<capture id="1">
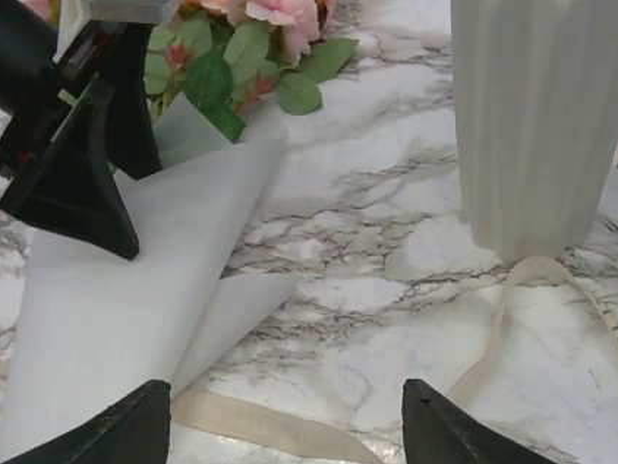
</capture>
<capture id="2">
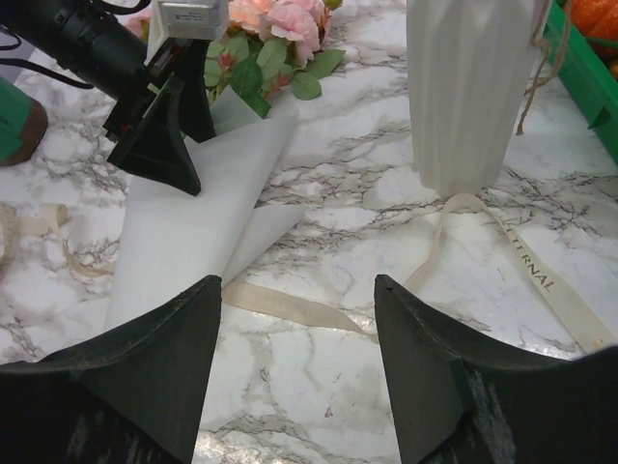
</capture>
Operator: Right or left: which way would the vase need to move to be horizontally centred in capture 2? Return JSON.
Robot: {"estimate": "left"}
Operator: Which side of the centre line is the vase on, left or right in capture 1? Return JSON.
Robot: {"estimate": "right"}
